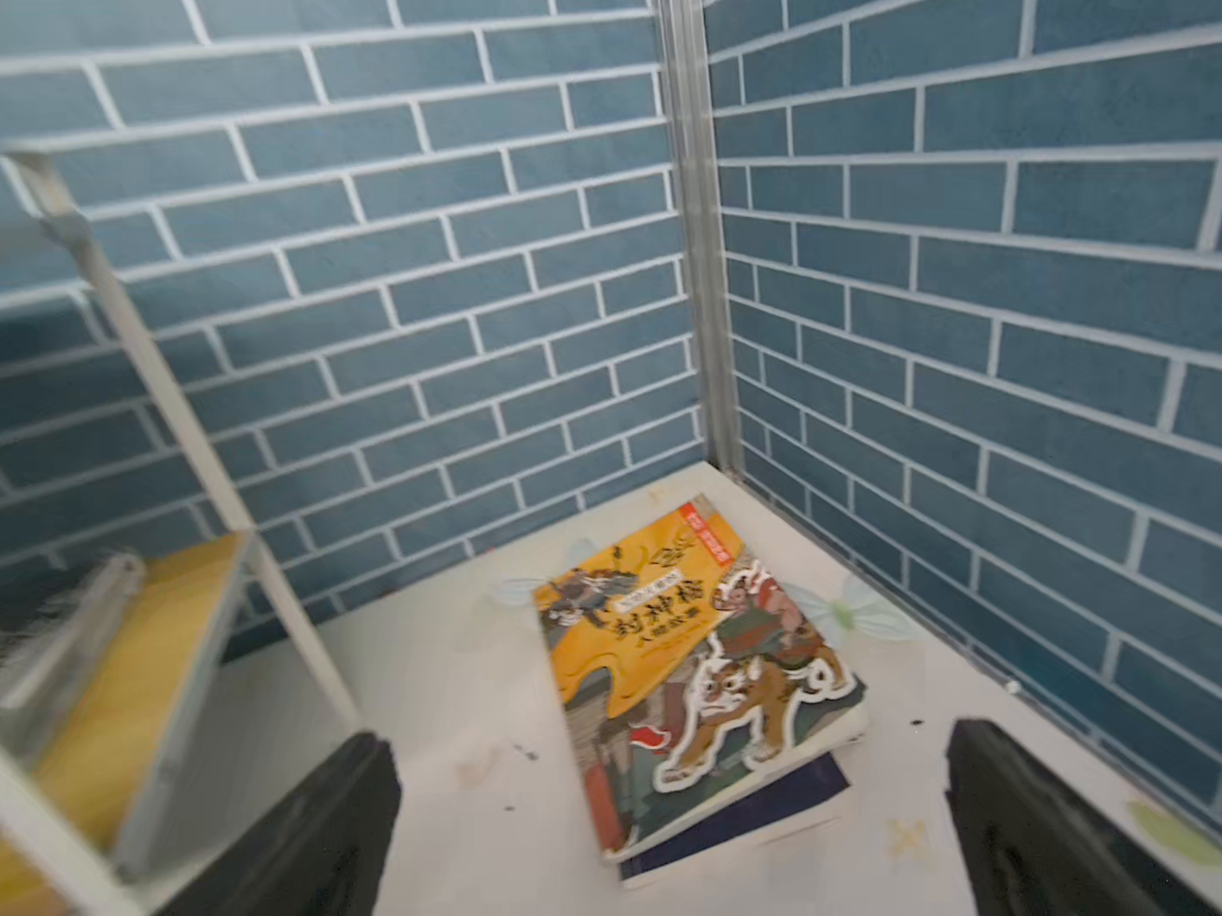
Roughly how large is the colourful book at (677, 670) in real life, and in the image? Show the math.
Physical size ≈ 18.4 cm
Edge pixels: (569, 730), (795, 606)
Size in the image = √((795 − 569)² + (730 − 606)²) = 258 px
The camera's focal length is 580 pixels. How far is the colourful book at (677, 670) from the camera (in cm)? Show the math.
Distance = focal length × physical size ÷ size in the image = 580 × 18.4 ÷ 258 = 41.4 cm
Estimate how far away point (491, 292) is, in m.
0.558
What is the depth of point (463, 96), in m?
0.496
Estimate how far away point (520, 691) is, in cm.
44.3
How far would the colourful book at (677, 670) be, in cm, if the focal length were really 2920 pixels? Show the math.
Distance = focal length × physical size ÷ size in the image = 2920 × 18.4 ÷ 258 = 208.2 cm
